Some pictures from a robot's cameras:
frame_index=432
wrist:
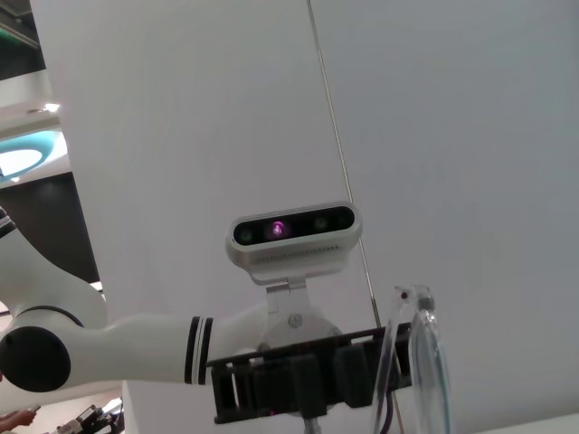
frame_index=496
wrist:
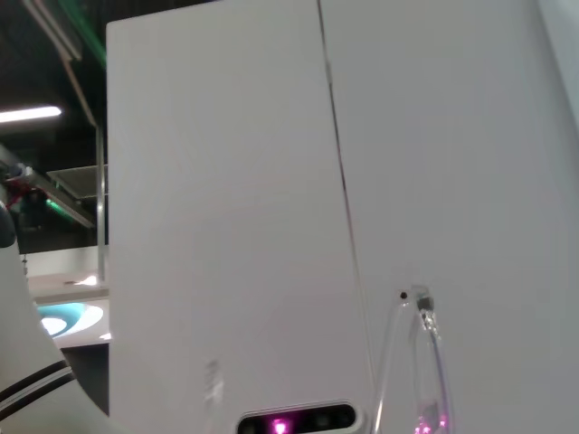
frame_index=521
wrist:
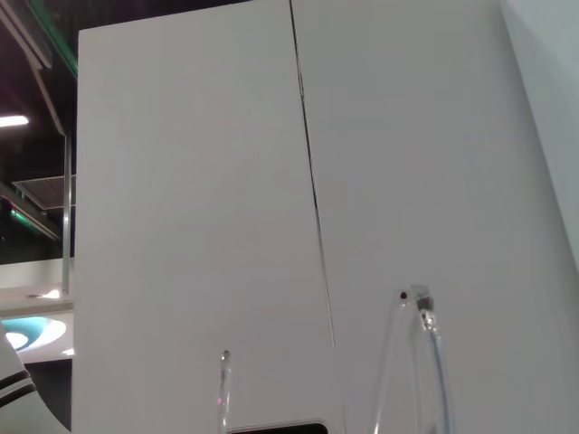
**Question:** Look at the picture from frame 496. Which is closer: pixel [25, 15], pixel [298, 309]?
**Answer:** pixel [298, 309]

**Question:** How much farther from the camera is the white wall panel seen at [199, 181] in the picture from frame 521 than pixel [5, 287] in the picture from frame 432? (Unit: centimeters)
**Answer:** 37.6 cm

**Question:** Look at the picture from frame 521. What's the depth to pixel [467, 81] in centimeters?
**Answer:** 84.9 cm

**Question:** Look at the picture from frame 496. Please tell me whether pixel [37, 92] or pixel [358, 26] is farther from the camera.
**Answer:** pixel [37, 92]

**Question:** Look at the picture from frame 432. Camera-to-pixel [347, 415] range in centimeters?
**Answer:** 79.2 cm

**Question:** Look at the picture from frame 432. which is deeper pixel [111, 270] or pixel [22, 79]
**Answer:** pixel [22, 79]

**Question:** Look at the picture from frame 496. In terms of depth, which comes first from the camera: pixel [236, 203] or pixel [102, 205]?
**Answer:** pixel [236, 203]

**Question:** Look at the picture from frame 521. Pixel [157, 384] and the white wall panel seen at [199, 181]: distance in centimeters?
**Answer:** 30.9 cm

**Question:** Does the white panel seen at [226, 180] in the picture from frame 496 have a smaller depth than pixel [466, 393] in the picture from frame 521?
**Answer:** nope

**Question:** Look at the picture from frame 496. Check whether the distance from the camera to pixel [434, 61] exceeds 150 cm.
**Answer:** nope

